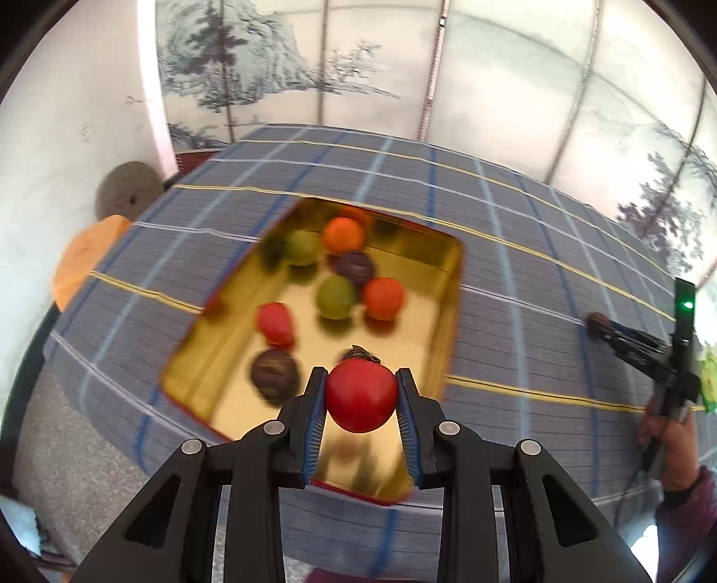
camera range to point (x=390, y=441):
18.2 centimetres
distance between point (x=368, y=294) and the red round fruit at (x=360, y=395):
14.1 centimetres
